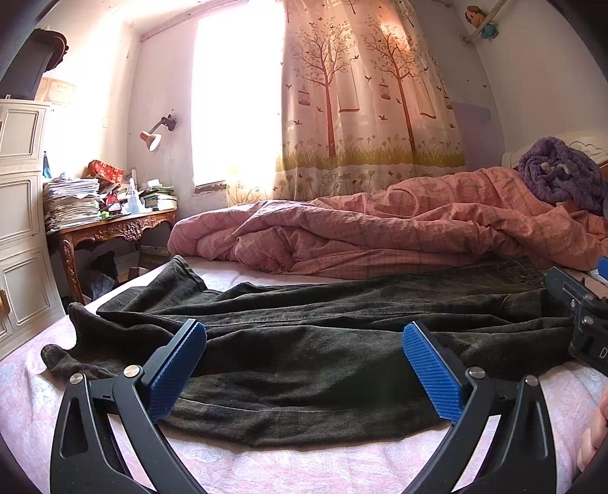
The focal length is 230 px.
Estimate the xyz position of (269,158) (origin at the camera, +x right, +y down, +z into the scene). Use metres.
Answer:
(-0.191, -0.554, 1.267)

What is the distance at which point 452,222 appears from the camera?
460 millimetres

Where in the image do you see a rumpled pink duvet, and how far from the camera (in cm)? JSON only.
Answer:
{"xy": [380, 231], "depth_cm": 48.3}

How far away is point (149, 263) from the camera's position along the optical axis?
1054 mm

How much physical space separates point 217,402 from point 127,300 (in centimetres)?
28.6

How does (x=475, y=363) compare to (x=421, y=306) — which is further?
(x=421, y=306)

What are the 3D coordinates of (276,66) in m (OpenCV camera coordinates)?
(-0.164, -1.188, 1.126)

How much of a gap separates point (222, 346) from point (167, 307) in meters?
0.211

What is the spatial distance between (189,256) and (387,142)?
3.749 ft

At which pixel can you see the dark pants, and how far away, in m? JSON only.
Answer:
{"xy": [323, 342], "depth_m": 0.205}

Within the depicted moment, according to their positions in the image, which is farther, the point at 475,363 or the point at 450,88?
the point at 450,88

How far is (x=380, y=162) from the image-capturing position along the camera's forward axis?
1181 millimetres

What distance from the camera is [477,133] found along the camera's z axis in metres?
1.132

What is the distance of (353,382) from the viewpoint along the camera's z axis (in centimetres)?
17.1

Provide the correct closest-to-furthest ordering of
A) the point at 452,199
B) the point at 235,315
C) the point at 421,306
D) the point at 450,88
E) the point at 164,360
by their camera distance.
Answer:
1. the point at 164,360
2. the point at 421,306
3. the point at 235,315
4. the point at 452,199
5. the point at 450,88

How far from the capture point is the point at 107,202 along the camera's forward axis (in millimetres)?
889

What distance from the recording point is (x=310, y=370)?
196 mm

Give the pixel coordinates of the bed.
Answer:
(304, 467)

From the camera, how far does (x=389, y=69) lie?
41.05 inches

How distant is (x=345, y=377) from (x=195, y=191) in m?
1.507
